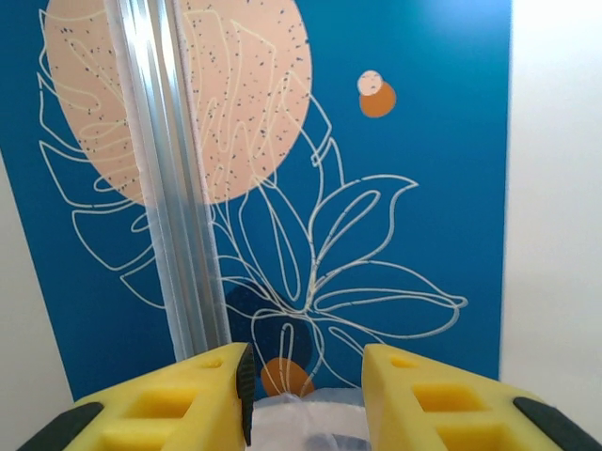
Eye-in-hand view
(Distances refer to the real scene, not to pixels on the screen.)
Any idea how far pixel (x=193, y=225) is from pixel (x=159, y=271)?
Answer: Roughly 52 millimeters
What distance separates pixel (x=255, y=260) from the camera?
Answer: Roughly 349 millimeters
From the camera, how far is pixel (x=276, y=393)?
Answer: Roughly 381 millimeters
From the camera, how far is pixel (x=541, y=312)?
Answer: Roughly 255 millimeters
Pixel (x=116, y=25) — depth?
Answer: Roughly 297 millimeters
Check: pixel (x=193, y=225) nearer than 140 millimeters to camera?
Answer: No
